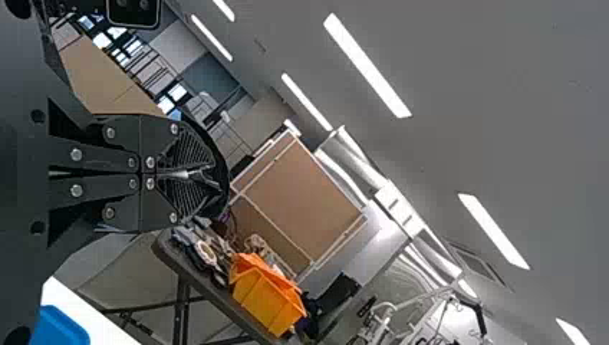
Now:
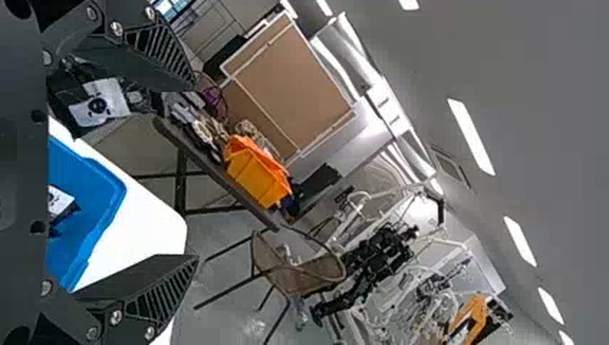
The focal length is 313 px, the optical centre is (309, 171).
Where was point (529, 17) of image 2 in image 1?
[517, 112]
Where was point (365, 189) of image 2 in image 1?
[389, 298]
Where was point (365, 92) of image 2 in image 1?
[373, 196]
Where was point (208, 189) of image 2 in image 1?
[215, 316]
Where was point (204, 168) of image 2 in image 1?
[205, 294]
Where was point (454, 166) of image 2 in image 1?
[481, 263]
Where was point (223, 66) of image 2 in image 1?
[232, 184]
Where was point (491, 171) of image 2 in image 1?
[525, 265]
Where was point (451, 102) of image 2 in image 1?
[462, 197]
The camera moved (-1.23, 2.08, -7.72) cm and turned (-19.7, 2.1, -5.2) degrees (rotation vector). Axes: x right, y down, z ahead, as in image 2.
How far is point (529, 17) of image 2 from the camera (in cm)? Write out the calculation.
Same point in image 1: (517, 112)
Lens distortion: small
Corrected for the turn = (517, 112) rotated by (19.7, -2.1, 5.2) degrees = (535, 13)
Shift in x = 535 - 529 = 6 px, too small to triangulate
Depth by eye ~ 202.8 cm
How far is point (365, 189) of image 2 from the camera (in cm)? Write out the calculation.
Same point in image 1: (389, 298)
Lens distortion: small
Corrected for the turn = (389, 298) rotated by (19.7, -2.1, 5.2) degrees = (365, 189)
Shift in x = 365 - 365 = 0 px, too small to triangulate
Depth by eye ~ 520.0 cm
